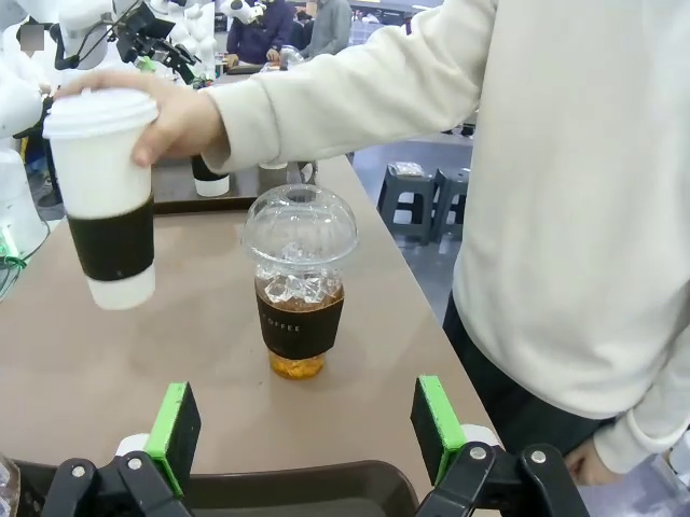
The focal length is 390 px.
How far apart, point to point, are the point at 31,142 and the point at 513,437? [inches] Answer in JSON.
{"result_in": 159.3}
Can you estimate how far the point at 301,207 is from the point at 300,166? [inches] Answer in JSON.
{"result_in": 22.7}
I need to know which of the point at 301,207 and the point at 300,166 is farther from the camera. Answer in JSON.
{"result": "point at 300,166"}
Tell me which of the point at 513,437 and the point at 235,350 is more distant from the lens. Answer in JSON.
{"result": "point at 513,437"}
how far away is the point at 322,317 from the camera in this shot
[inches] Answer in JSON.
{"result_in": 12.3}
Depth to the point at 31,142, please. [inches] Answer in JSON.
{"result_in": 103.4}
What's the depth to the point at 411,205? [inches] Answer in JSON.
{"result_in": 90.7}
